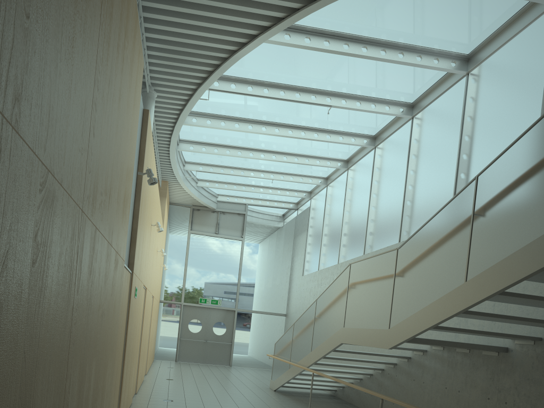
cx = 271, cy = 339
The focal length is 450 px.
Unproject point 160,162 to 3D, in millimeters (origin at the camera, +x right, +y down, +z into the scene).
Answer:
(-2857, -4503, 11529)

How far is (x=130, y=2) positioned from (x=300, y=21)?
148 inches

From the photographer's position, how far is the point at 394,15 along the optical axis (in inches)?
243

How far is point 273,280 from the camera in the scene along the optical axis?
17.1 m

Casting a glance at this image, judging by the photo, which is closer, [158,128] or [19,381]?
[19,381]

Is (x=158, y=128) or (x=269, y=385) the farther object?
(x=269, y=385)

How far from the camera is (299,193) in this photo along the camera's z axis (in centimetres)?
1541

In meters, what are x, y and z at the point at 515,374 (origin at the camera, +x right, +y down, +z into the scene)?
(2.99, 0.43, 5.54)

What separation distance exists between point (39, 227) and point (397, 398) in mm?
7430

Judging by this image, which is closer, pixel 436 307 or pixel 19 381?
pixel 19 381

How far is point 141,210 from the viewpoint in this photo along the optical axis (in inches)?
233

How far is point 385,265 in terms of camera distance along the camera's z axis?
5.83 metres

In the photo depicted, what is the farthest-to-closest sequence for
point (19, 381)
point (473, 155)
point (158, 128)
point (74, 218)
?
point (158, 128)
point (473, 155)
point (74, 218)
point (19, 381)

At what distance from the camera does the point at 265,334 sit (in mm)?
17107

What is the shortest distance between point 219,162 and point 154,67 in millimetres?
6073

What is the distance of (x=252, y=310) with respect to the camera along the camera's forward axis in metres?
17.0

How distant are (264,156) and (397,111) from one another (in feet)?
12.9

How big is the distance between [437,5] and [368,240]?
16.1 feet

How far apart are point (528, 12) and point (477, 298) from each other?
4.69 m

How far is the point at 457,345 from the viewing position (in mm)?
5551

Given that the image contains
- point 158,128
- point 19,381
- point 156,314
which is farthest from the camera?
point 156,314

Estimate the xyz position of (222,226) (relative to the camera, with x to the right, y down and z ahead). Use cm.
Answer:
(-183, -417, 1664)

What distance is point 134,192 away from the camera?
18.5ft
